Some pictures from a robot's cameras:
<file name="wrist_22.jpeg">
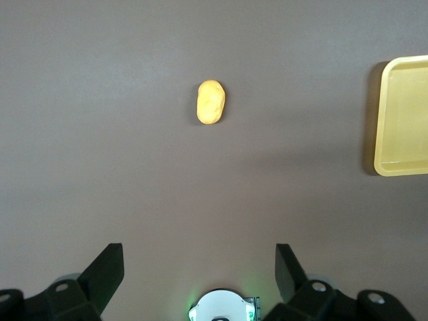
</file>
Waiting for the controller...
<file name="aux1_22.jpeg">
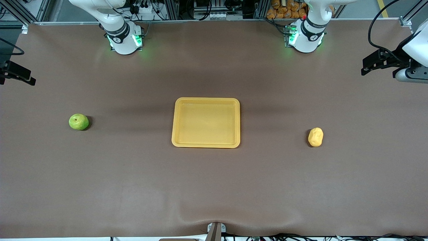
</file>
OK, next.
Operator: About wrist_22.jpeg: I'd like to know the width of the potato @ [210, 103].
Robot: Somewhere near 5.8 cm.
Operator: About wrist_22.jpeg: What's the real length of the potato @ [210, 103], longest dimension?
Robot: Best guess, 9.0 cm.
